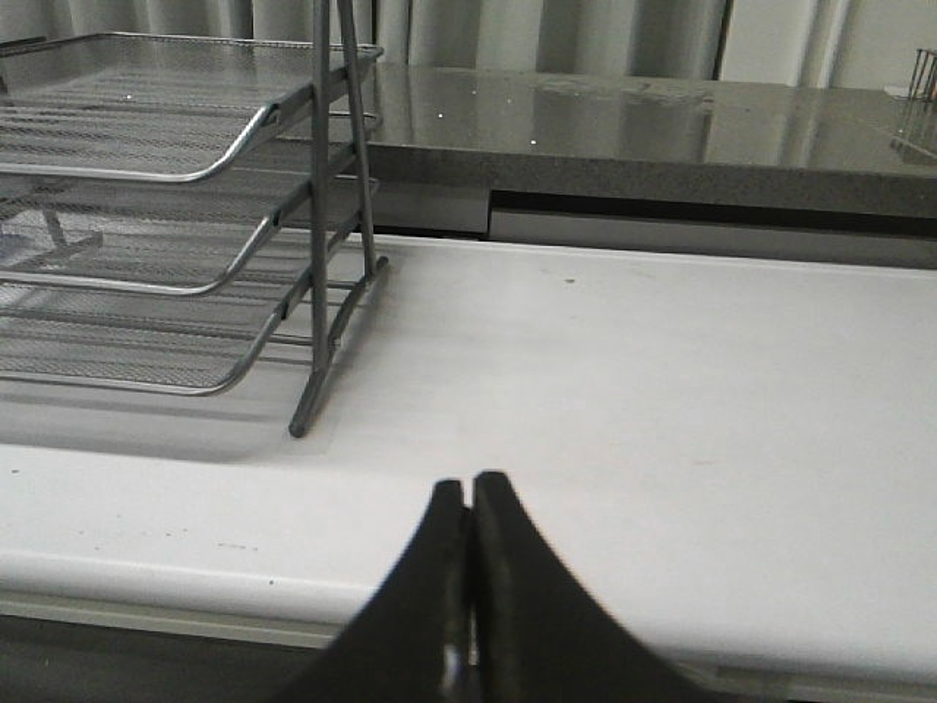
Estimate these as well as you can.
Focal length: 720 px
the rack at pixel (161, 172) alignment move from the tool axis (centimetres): 15.8 left / 1.9 up
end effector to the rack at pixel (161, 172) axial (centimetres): 27.4
